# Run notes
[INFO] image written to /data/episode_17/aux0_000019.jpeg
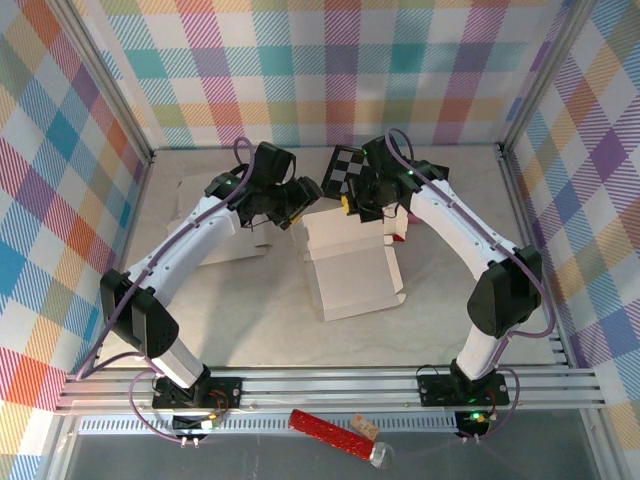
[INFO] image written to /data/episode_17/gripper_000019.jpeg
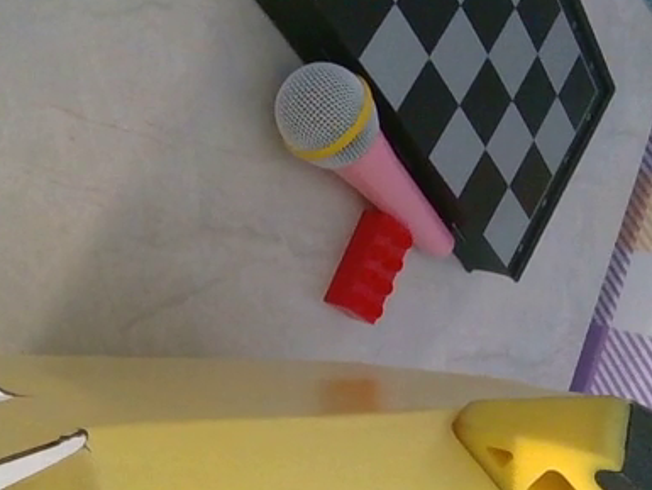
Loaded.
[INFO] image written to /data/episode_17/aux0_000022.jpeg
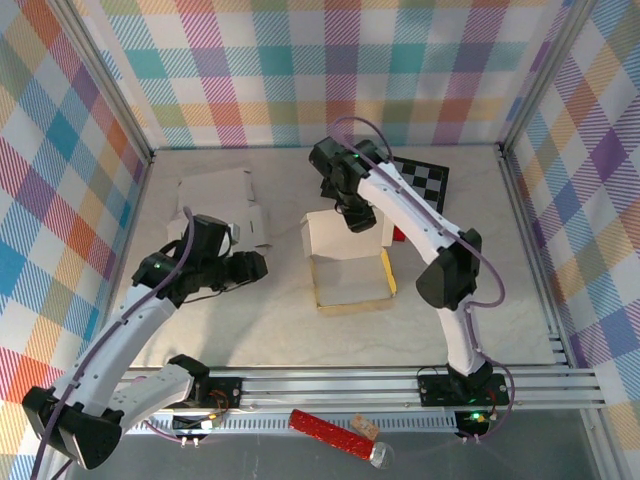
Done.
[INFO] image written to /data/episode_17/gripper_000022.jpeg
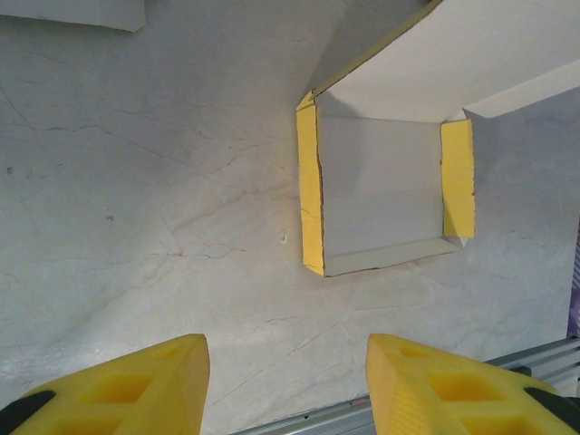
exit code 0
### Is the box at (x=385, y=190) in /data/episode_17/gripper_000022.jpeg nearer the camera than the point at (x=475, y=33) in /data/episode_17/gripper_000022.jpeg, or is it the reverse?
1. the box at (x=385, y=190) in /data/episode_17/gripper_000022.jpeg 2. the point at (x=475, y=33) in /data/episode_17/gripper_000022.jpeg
2.

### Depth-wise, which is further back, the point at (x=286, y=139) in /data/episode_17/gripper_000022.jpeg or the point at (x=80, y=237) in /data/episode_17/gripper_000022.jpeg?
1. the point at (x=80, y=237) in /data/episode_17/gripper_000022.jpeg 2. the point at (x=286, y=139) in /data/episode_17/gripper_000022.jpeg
2.

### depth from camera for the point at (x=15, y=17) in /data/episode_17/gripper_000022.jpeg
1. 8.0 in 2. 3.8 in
1.

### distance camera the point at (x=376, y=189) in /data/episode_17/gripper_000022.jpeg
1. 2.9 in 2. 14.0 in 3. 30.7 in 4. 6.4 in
2.

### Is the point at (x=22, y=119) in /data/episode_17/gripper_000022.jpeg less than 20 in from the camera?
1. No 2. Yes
2.

